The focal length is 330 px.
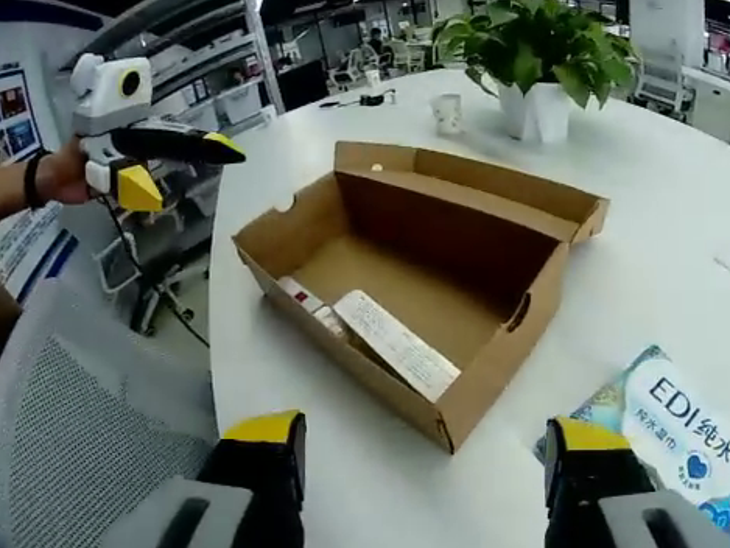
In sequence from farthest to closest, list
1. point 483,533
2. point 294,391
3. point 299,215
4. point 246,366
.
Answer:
1. point 299,215
2. point 246,366
3. point 294,391
4. point 483,533

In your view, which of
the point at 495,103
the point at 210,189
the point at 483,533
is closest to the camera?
the point at 483,533

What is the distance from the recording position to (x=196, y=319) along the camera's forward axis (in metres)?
1.68

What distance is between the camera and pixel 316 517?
0.19 m

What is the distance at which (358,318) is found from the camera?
23.9 cm

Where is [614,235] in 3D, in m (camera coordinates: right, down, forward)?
(0.292, -0.045, 0.307)

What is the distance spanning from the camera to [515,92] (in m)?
0.48

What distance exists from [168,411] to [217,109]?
2180 millimetres

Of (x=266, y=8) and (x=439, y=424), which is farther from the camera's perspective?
(x=266, y=8)

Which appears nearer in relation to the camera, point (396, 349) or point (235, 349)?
point (396, 349)

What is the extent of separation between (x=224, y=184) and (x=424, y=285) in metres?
0.68

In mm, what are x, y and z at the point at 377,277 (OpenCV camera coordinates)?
(14, 4, 358)

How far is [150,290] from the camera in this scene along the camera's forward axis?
5.969 feet

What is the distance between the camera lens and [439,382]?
7.19 inches

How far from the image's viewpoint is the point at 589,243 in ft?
1.02

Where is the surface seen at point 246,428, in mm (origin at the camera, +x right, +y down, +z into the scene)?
(-41, 51, 97)

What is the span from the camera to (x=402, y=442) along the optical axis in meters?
0.22

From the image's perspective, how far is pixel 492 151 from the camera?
1.772 feet

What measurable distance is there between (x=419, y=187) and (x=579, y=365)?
0.792ft

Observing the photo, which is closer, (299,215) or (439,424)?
(439,424)

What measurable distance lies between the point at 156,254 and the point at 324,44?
18.424 ft

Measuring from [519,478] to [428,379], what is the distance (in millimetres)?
99

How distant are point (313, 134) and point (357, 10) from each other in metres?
6.01
